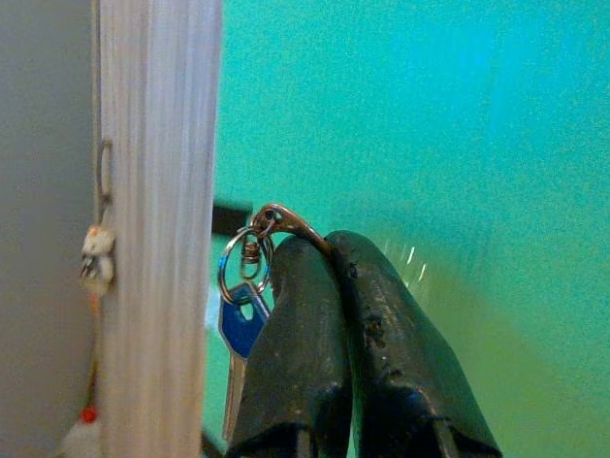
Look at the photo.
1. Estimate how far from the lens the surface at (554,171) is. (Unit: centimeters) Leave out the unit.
10.8
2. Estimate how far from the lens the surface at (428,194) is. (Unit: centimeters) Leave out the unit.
12.8
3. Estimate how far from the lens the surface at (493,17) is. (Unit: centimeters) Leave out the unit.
11.1
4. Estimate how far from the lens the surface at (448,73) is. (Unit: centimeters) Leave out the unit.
12.0
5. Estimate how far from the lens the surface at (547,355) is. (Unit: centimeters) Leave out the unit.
11.5
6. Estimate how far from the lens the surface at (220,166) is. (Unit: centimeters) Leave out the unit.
18.8
